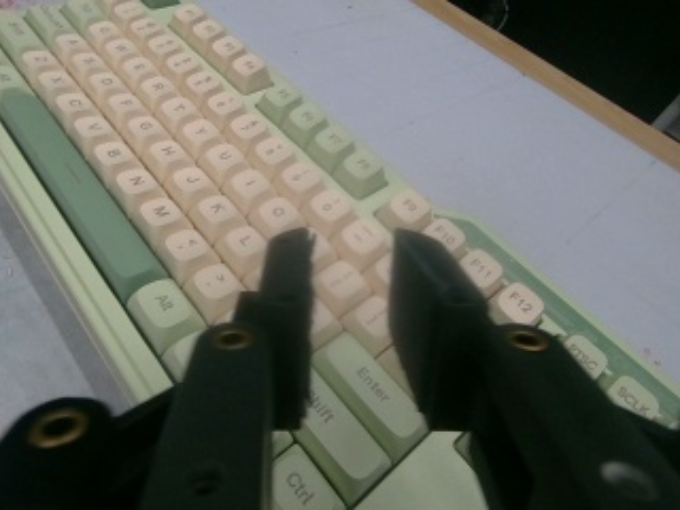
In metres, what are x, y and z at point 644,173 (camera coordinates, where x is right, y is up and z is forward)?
(0.212, 0.057, 0.333)

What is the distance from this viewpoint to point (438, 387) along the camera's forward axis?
3.19 inches

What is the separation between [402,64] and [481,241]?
20.7cm

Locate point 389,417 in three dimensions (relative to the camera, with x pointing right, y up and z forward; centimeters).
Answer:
(1.5, -4.9, 14.1)

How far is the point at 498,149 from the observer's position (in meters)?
0.309

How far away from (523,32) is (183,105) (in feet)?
5.689

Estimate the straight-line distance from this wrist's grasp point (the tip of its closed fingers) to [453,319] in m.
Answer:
0.039

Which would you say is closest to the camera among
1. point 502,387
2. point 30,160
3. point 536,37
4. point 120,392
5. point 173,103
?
point 502,387

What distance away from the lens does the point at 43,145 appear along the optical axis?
7.01 inches

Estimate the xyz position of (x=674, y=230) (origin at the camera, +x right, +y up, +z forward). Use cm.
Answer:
(20.8, 1.5, 29.8)

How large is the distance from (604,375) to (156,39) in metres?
0.251

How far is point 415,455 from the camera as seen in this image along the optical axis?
0.141 m

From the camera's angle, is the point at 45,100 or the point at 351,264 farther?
the point at 45,100

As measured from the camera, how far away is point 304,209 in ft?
0.614

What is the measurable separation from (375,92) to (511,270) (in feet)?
0.586

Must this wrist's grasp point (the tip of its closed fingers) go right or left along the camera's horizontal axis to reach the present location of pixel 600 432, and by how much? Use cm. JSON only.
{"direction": "right", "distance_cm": 2.8}

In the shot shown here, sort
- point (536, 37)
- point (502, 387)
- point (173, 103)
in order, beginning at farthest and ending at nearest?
1. point (536, 37)
2. point (173, 103)
3. point (502, 387)

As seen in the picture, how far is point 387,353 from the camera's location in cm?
15.6

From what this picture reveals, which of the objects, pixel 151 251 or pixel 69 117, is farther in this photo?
pixel 69 117

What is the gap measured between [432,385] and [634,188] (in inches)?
11.96

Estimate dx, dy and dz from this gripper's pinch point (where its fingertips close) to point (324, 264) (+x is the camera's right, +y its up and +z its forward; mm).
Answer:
(-8, 3, 60)

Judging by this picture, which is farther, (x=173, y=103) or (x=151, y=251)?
(x=173, y=103)

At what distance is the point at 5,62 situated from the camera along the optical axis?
0.668 ft

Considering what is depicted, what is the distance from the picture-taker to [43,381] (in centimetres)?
14.9

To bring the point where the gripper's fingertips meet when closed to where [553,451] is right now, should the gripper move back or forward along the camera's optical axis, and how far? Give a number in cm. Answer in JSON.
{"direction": "back", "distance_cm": 5.9}

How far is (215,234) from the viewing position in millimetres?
172

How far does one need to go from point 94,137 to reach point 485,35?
1.352 ft
